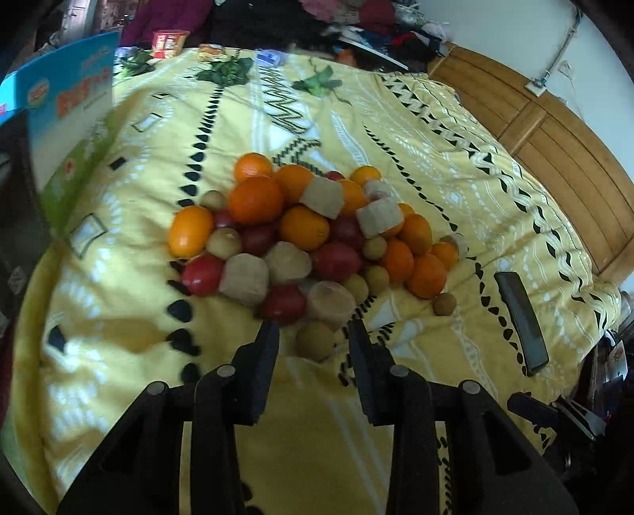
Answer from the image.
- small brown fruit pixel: 316,341
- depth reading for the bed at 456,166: 46.5 centimeters.
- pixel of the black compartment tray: Not visible.
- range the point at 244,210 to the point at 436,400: 15.4 centimeters.
